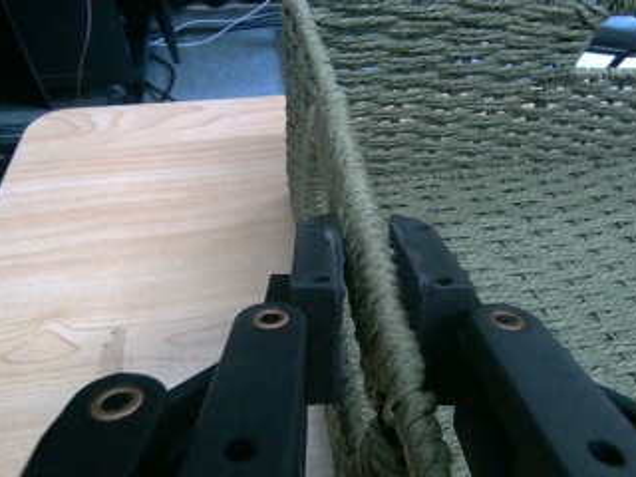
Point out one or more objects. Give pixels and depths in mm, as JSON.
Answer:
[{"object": "bare counter", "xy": [120, 217], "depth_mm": 242}, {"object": "basket", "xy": [547, 199], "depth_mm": 247}]

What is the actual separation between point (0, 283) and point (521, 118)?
290mm

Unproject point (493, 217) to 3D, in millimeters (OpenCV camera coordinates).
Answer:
(98, -12, 237)

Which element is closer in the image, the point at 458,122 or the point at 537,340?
the point at 537,340

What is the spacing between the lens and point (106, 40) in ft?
3.78

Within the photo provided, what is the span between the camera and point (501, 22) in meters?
0.20

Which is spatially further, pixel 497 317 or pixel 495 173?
pixel 495 173

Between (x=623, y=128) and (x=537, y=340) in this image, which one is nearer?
(x=537, y=340)

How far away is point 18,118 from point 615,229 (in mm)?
1365

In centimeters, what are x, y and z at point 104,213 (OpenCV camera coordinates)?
(-12.1, -1.4, 24.4)

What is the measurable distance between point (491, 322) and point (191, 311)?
0.16 m

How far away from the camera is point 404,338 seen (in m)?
0.08

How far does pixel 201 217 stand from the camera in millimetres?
244

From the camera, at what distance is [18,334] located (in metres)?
0.19

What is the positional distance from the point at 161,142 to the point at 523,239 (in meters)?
0.23

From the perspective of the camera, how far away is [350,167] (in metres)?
0.10

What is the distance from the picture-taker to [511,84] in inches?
8.95

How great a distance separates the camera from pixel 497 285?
21.1 centimetres
